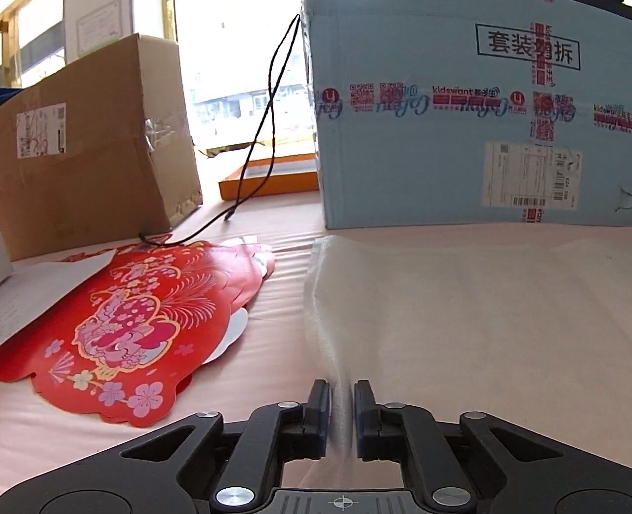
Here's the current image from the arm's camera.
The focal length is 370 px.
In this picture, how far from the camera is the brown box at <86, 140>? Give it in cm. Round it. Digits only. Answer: 43
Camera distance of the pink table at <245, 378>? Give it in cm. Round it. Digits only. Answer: 21
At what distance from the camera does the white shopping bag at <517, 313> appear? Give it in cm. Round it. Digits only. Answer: 23
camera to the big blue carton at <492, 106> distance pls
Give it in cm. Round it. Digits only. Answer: 34
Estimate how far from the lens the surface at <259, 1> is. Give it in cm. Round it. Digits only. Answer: 229
